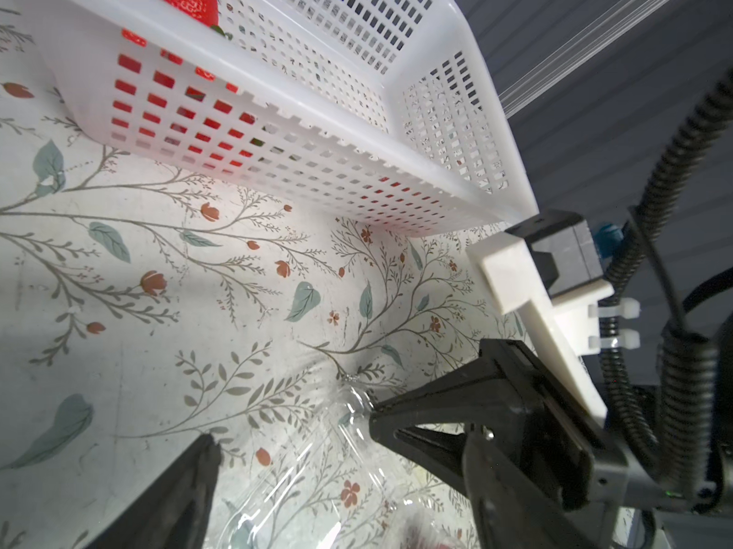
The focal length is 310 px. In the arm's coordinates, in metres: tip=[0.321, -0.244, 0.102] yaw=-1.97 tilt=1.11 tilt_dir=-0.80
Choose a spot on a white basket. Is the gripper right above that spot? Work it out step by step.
White basket: pixel (356, 78)
Going straight down, the gripper lands at: (234, 452)
Offset right in the image ≈ 0.075 m
Offset up in the image ≈ 0.346 m
Image right, in the arm's axes = (cos(yaw), sin(yaw)) = (cos(-1.97), sin(-1.97)) = (-0.389, -0.921)
Image up, in the arm's axes = (-sin(yaw), cos(yaw)) = (0.921, -0.389)
Move = offset right * image right + offset up * image up = 0.075 * (-0.389, -0.921) + 0.346 * (0.921, -0.389) = (0.289, -0.204) m
Goal = tip + move = (0.321, -0.244) + (0.289, -0.204) = (0.610, -0.448) m
Length of the move = sqrt(0.289^2 + (-0.204)^2) = 0.354 m
Lined up (within 0.02 m)? 0.354 >= 0.02, so no
